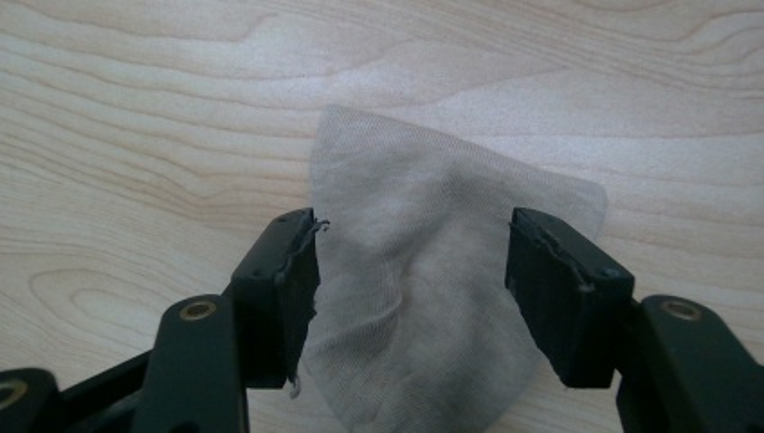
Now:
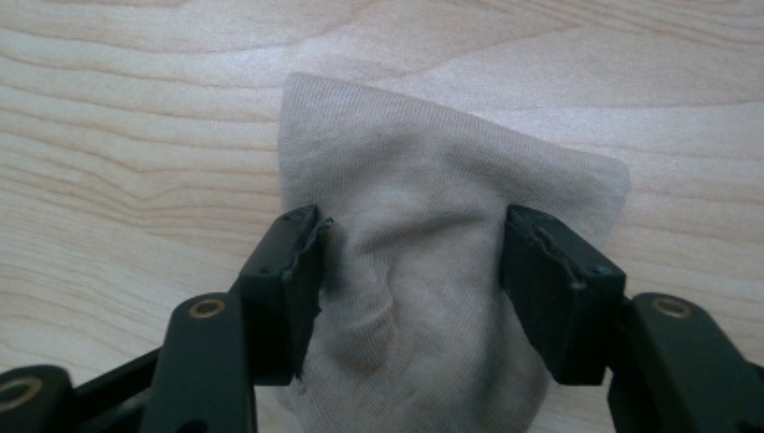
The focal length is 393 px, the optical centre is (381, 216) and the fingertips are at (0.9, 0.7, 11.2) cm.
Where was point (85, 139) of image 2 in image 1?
[157, 147]
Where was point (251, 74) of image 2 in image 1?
[295, 99]
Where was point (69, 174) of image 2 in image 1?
[143, 174]
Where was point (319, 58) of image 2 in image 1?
[352, 87]
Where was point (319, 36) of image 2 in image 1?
[352, 69]
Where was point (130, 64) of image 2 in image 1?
[197, 86]
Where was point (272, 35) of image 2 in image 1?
[314, 67]
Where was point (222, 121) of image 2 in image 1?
[270, 136]
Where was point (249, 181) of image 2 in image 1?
[290, 186]
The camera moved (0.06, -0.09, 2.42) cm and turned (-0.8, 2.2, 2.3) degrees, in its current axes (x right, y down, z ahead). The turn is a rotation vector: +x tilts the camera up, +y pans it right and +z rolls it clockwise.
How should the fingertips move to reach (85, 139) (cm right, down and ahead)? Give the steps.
Match in image 1: (157, 147)
Lens distortion: small
Corrected for the turn = (157, 147) rotated by (0.8, -2.2, -2.3) degrees = (133, 149)
Parallax in x = 133 - 85 = 48 px
Pixels from centre = 133 - 381 = -248 px
Depth = (focal length * move right - pixels from centre * move ahead) / parallax = (393 * 0.06 - (-248) * 2.42) / 48 = (23.58 - (-600.16)) / 48 = 623.74 / 48 = 13.0 cm
Right of the camera = (x - centre x) * depth / focal length = (85 - 381) * 13.0 / 393 = -9.8 cm
Down from the camera = (y - centre y) * depth / focal length = (139 - 216) * 13.0 / 393 = -2.5 cm
Offset = (right, down, depth) - fingertips = (-9.8, -2.5, 13.0) - (0.9, 0.7, 11.2) = (-10.7, -3.2, 1.8) cm
Would the fingertips close on that exact spot? no
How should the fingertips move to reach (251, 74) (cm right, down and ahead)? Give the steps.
Match in image 1: (295, 99)
Lens distortion: small
Corrected for the turn = (295, 99) rotated by (0.8, -2.2, -2.3) degrees = (274, 96)
Parallax in x = 274 - 251 = 23 px
Pixels from centre = 274 - 381 = -107 px
Depth = (focal length * move right - pixels from centre * move ahead) / parallax = (393 * 0.06 - (-107) * 2.42) / 23 = (23.58 - (-258.94)) / 23 = 282.52 / 23 = 12.3 cm
Right of the camera = (x - centre x) * depth / focal length = (251 - 381) * 12.3 / 393 = -4.1 cm
Down from the camera = (y - centre y) * depth / focal length = (74 - 216) * 12.3 / 393 = -4.4 cm
Offset = (right, down, depth) - fingertips = (-4.1, -4.4, 12.3) - (0.9, 0.7, 11.2) = (-5.0, -5.1, 1.1) cm
Would the fingertips close on that exact spot? no
